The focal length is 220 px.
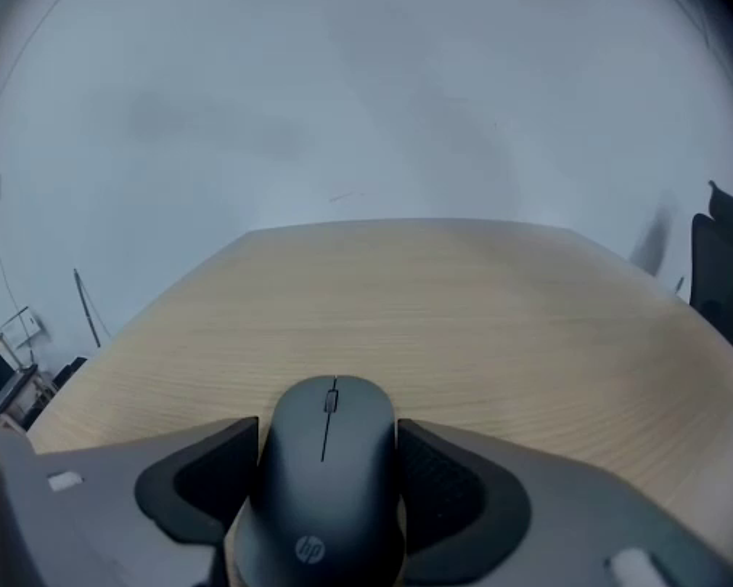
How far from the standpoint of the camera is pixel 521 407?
0.12m

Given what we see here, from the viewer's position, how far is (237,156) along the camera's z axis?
46.8 cm

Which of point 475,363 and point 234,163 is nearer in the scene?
point 475,363

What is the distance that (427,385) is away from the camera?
135 millimetres

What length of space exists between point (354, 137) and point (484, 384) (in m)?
0.56

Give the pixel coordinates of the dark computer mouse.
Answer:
(325, 531)

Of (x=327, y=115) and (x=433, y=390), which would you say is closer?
(x=433, y=390)

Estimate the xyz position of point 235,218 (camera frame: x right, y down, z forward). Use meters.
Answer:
(-0.360, -0.221, 0.544)

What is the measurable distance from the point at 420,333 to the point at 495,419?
0.282ft

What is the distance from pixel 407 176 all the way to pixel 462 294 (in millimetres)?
416

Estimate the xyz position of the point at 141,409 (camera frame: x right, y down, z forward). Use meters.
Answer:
(-0.164, 0.083, 0.098)

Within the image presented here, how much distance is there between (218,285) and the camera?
264 mm

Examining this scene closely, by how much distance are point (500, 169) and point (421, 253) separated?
1.402 ft

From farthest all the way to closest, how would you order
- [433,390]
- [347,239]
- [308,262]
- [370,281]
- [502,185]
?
[502,185], [347,239], [308,262], [370,281], [433,390]

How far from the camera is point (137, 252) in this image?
0.54 meters

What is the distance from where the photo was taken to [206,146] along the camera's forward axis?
441 millimetres

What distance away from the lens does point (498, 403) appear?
0.399ft

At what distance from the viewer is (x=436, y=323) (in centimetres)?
19.2
